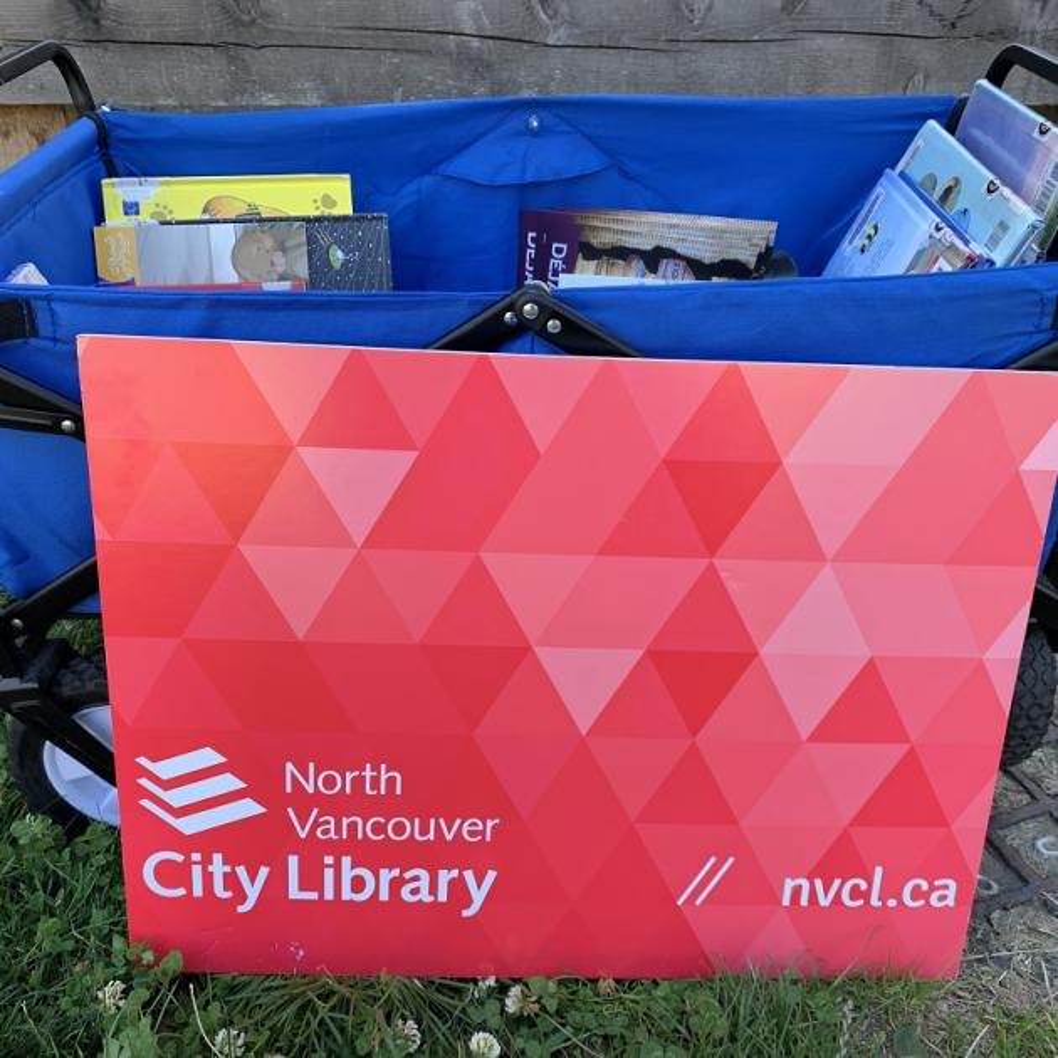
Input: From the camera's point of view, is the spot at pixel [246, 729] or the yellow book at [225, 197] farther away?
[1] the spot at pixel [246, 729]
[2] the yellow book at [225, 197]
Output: [2]
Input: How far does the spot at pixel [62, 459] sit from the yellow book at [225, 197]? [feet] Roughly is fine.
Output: 1 ft
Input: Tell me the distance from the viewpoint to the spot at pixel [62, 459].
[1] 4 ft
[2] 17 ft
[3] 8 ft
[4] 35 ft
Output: [1]
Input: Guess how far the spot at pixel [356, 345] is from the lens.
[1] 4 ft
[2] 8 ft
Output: [1]
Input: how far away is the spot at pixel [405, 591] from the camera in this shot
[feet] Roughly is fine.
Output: 4 ft
